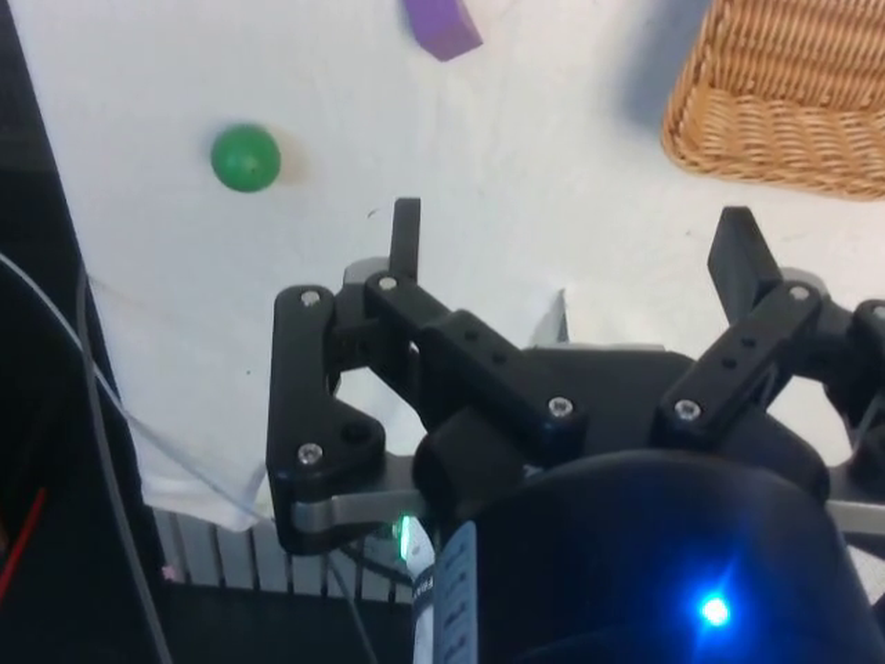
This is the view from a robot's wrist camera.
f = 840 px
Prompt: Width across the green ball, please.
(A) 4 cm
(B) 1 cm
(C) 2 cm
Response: A

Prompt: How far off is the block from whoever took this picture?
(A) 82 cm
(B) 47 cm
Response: B

